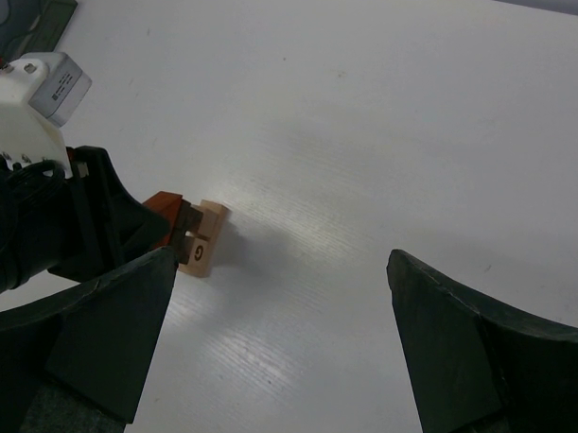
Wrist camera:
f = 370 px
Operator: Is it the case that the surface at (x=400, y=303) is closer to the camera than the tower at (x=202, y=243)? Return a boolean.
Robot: True
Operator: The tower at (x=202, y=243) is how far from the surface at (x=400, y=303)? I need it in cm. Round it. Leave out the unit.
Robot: 32
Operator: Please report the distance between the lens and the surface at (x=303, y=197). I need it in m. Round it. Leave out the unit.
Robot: 0.43
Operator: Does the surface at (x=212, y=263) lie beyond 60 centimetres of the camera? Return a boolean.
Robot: False
